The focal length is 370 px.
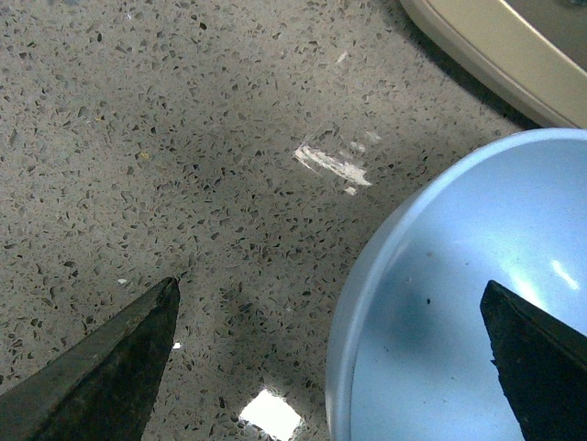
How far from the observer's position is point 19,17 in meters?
0.119

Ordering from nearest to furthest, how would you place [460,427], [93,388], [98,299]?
[93,388] → [98,299] → [460,427]

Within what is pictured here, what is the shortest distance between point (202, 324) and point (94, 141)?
70mm

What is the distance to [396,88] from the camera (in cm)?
15.0

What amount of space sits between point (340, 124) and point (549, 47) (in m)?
0.070

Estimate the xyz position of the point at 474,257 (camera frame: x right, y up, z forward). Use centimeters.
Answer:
(7.0, -1.2, 14.2)

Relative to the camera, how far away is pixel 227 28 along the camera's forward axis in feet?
0.444

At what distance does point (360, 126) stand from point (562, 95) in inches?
2.76

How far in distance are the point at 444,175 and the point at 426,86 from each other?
90mm

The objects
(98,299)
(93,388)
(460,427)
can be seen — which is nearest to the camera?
(93,388)

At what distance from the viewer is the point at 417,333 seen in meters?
0.136

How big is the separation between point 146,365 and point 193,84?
9.4 cm

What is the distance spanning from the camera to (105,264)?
0.381ft

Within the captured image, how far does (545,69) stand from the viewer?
0.397 feet

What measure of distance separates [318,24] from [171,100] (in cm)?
6.6

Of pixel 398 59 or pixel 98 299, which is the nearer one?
pixel 98 299

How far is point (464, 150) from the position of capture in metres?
0.155

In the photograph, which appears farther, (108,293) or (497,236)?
(497,236)

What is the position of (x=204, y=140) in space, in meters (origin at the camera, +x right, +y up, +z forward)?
(-0.031, 0.030, 0.128)

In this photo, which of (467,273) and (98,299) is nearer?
(98,299)

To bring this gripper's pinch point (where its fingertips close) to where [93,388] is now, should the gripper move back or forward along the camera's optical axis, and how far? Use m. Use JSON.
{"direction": "back", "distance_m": 0.038}

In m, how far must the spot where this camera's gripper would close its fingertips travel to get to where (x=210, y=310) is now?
0.044

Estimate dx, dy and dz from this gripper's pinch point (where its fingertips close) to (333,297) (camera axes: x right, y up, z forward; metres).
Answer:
(0.004, -0.007, 0.031)

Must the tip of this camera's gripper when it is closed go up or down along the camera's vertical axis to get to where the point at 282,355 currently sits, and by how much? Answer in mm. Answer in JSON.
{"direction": "down", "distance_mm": 26}

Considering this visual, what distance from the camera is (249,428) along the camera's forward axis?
0.397ft

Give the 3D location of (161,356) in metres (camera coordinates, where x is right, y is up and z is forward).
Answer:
(-0.033, -0.032, 0.090)

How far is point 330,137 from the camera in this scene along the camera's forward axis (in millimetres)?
140
